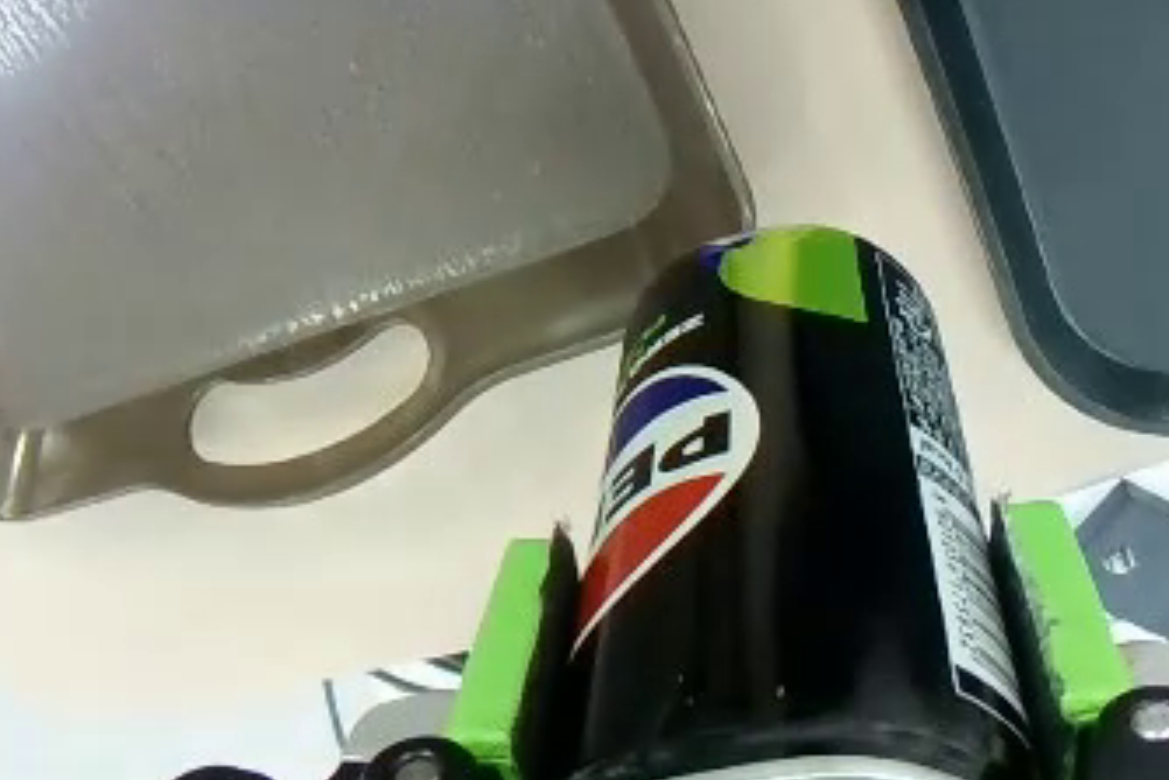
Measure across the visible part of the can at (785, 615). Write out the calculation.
Actual size: about 4.3 cm
Endpoints: (577, 619), (997, 612)
Size in the image = sqrt((997 - 577)^2 + (619 - 612)^2) = 420 px
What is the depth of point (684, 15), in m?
0.307
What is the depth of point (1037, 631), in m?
0.118
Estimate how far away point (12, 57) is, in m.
0.317
